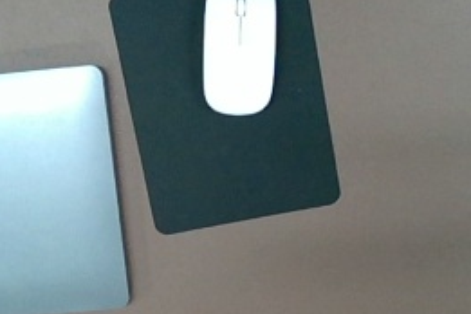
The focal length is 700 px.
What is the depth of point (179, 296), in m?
0.63
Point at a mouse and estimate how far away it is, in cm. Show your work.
Location: (239, 55)
Endpoints: (204, 44), (275, 44)
Size in pixels = 275 - 204 = 71 px
Real size ≈ 5.7 cm
Distance from the camera = focal length · real size / size in pixels = 700 · 5.7 / 71 = 56.2 cm
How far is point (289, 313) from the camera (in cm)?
63.2
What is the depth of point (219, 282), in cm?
62.7
